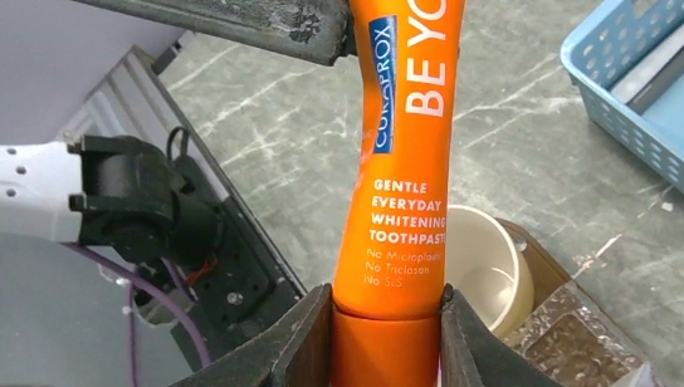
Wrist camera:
Q1. which of the spot at [319, 323] and the spot at [682, 324] does the camera see from farther away
A1. Measured from the camera, the farther of the spot at [319, 323] and the spot at [682, 324] is the spot at [682, 324].

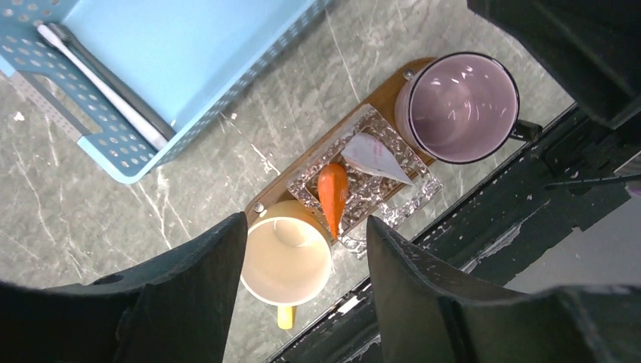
Q2. which of the spot at [296, 50] and the spot at [215, 299] does the camera see from farther away
A2. Measured from the camera, the farther of the spot at [296, 50] and the spot at [215, 299] is the spot at [296, 50].

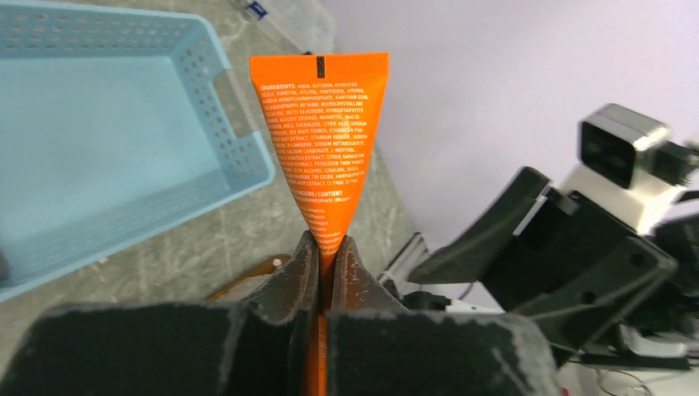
Q3. which of the spot at [405, 92] and the spot at [229, 137] does the camera see from farther away
A3. Measured from the camera, the farther of the spot at [405, 92] and the spot at [229, 137] is the spot at [405, 92].

